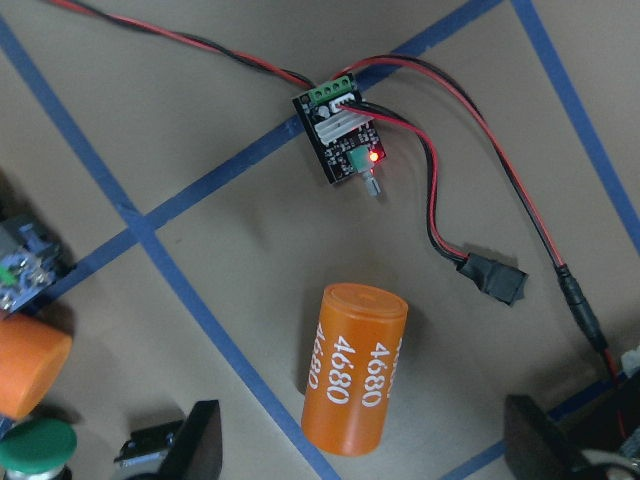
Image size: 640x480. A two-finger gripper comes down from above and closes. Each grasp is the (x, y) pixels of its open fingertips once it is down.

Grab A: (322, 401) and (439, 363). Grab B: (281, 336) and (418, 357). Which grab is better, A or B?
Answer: B

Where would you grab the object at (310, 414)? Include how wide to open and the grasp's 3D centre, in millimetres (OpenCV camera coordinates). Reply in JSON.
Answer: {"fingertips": [[291, 350], [405, 367]], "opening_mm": 66, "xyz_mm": [15, 67, 264]}

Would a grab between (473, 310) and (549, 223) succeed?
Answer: No

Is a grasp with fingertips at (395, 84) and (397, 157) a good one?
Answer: Yes

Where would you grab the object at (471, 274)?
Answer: [[354, 226], [447, 107]]

